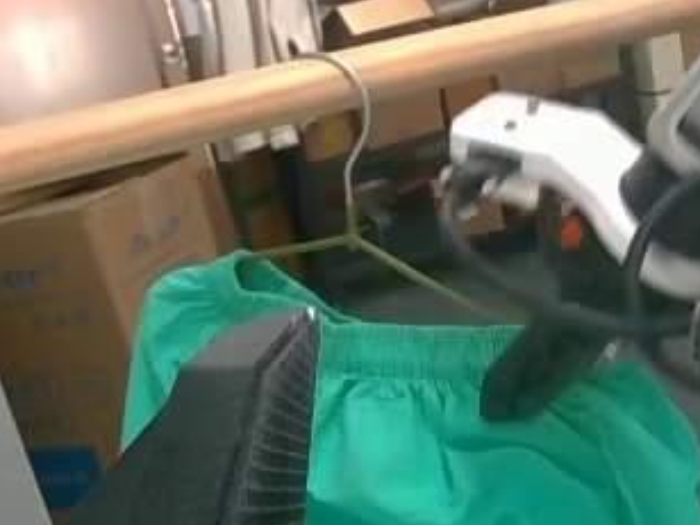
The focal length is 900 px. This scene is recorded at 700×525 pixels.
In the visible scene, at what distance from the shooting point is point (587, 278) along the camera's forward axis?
308mm

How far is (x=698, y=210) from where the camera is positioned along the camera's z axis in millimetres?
285

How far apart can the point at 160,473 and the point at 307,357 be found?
0.03 meters

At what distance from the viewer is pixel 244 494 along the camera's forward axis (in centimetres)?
7.1

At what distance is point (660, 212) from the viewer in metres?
0.28

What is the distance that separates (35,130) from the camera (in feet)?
1.09

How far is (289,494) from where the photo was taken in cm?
8.6

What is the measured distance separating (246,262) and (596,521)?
0.18 m

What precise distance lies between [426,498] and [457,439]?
27mm

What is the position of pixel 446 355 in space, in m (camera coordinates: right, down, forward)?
(0.040, 0.038, 0.368)

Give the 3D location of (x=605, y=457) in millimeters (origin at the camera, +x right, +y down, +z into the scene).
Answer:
(99, 76, 339)

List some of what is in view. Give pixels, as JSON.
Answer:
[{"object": "wire hanger", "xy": [351, 212]}, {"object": "wooden rod", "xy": [162, 128]}]

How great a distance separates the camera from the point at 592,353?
31.8 centimetres

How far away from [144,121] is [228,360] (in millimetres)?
267

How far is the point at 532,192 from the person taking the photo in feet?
1.02
